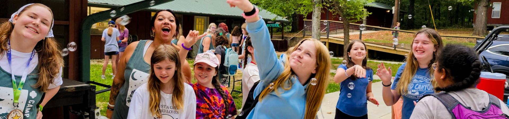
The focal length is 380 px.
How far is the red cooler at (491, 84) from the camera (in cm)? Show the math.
Endpoints: (476, 85), (504, 94)
Physical size ≈ 24.3 cm
Apparent size = √((504 - 476)² + (94 - 85)²) = 29 px
Depth = focal length × physical size / apparent size = 380 × 24.3 / 29 = 318.4 cm
